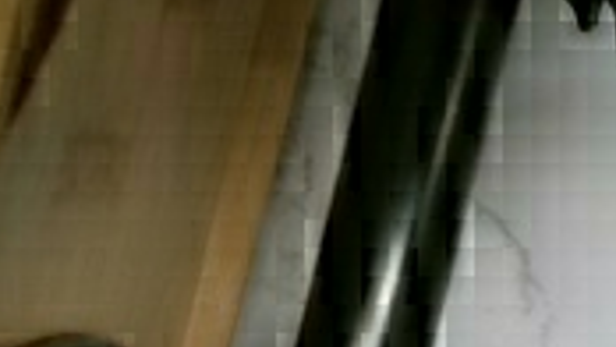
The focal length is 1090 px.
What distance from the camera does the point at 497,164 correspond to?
26.2 cm

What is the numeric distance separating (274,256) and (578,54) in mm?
88

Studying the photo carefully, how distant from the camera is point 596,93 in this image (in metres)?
0.257

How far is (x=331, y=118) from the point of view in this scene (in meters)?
0.269

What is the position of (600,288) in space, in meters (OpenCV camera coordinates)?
(0.069, 0.027, 0.254)

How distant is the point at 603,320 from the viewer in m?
0.254

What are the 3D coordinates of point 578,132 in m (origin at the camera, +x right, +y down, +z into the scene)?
(0.065, -0.010, 0.258)

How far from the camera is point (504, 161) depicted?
0.857 feet

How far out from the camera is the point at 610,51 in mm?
257

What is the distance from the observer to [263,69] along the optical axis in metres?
0.231

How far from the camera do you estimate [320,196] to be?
268 millimetres

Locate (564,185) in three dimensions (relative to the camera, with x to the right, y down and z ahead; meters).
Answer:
(0.061, 0.003, 0.258)

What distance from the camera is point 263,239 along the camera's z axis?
267mm
